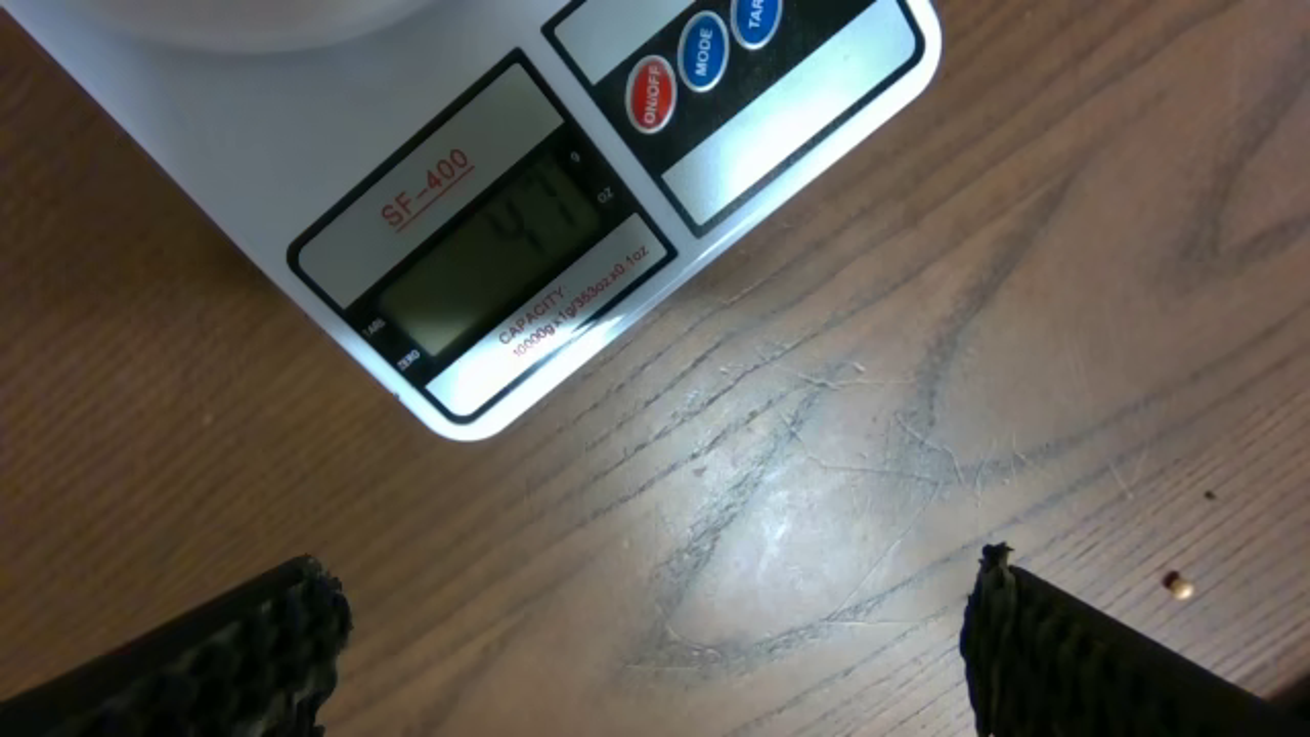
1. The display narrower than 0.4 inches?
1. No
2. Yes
1
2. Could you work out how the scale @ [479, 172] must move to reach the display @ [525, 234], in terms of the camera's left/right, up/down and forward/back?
Right by 0.3 inches, down by 0.5 inches and forward by 0.2 inches.
